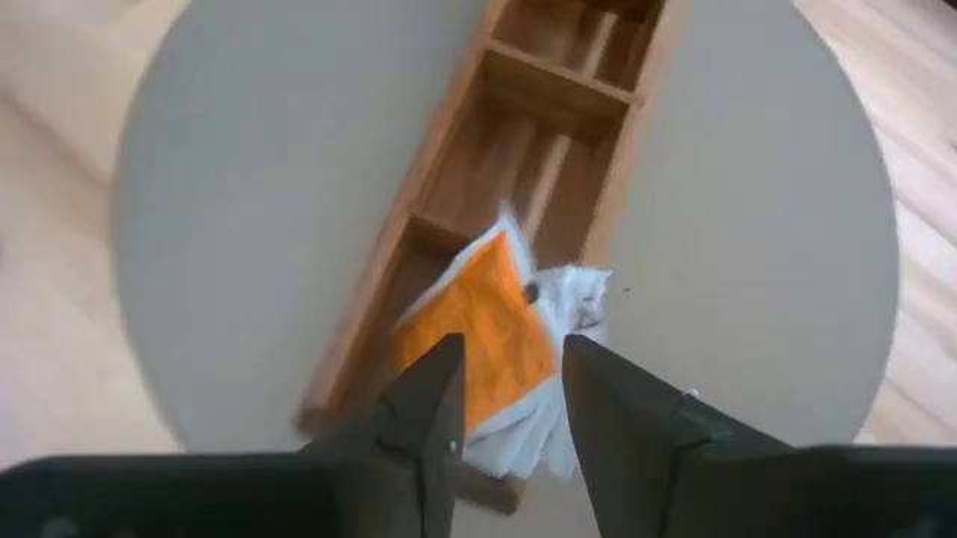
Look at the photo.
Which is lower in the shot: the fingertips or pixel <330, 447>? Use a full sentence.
Pixel <330, 447> is lower in the shot.
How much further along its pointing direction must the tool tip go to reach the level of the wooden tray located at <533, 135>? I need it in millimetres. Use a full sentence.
Counting only the direction the gripper points, the wooden tray located at <533, 135> is ahead of the jaw tips by 144 mm.
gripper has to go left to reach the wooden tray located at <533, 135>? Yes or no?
No.
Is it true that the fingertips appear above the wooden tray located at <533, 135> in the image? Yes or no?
No.
